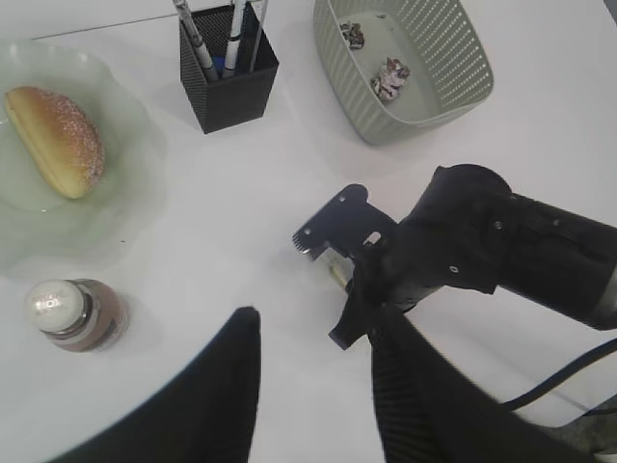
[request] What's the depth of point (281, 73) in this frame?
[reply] 22.4 inches
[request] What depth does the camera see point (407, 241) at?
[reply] 12.3 inches
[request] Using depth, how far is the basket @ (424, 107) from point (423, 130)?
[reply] 3.3 inches
